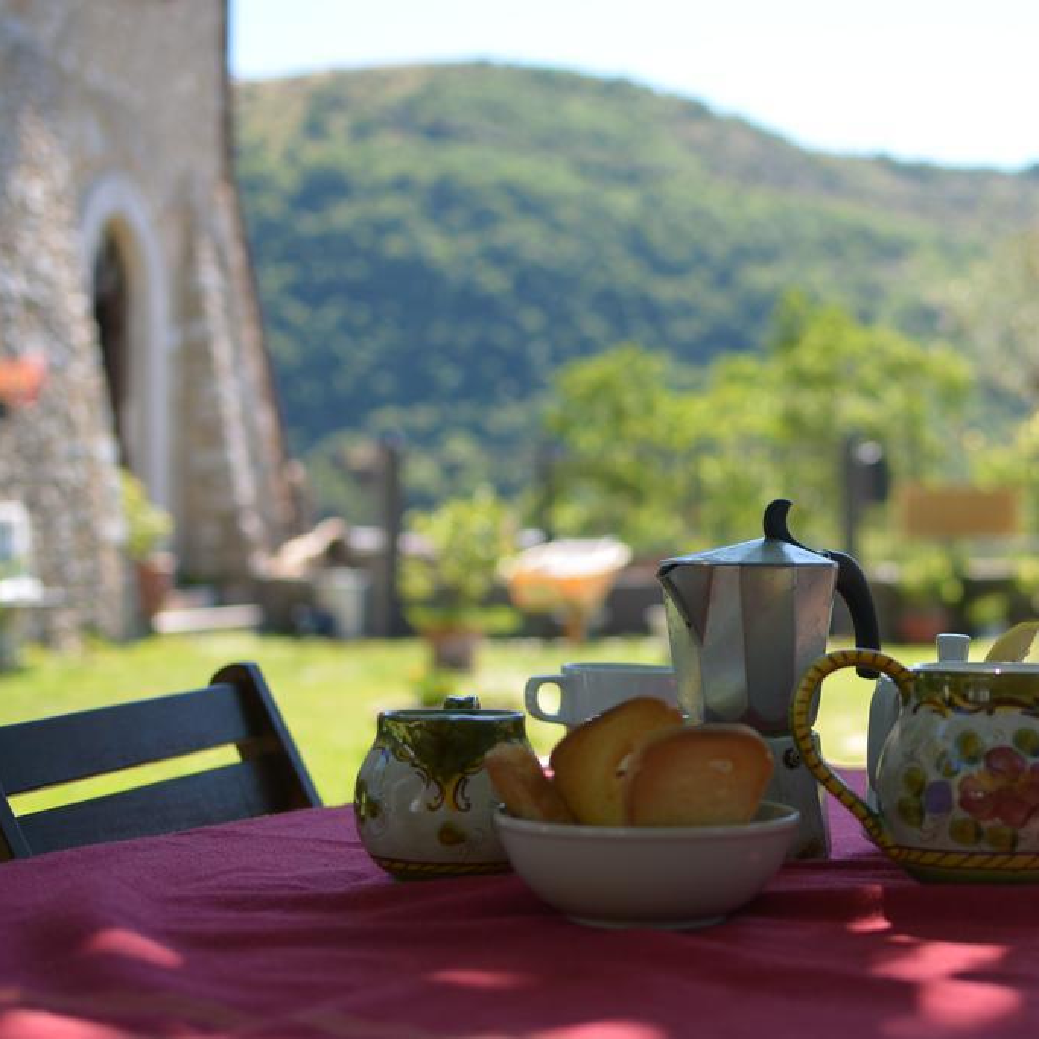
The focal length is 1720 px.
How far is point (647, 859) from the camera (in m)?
1.187
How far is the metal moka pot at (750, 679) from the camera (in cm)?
142.5
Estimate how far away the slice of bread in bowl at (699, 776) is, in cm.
120.3
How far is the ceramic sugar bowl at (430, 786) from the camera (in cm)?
138.0
